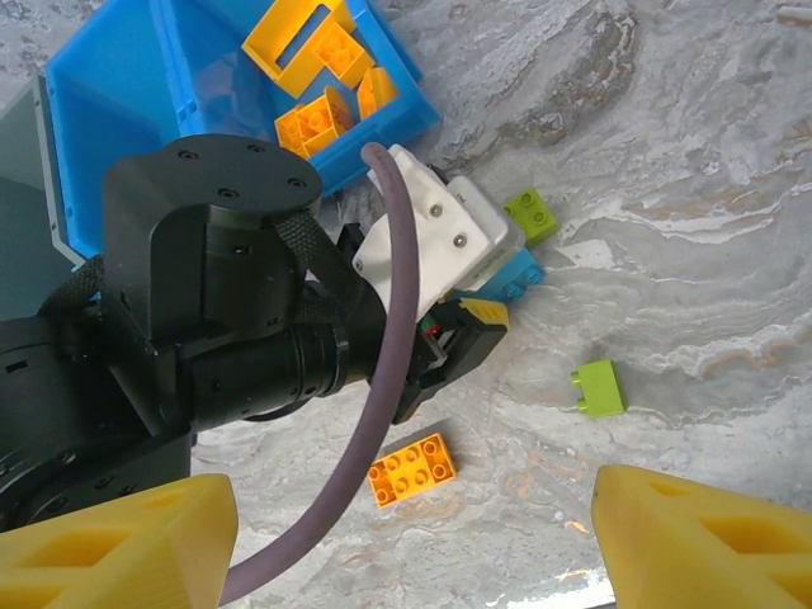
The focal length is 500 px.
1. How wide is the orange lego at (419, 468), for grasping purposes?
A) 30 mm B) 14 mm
A
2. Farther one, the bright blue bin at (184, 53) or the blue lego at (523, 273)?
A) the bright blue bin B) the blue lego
A
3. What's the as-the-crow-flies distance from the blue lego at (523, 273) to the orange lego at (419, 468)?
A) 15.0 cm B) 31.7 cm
A
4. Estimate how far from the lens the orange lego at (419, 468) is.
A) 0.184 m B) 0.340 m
B
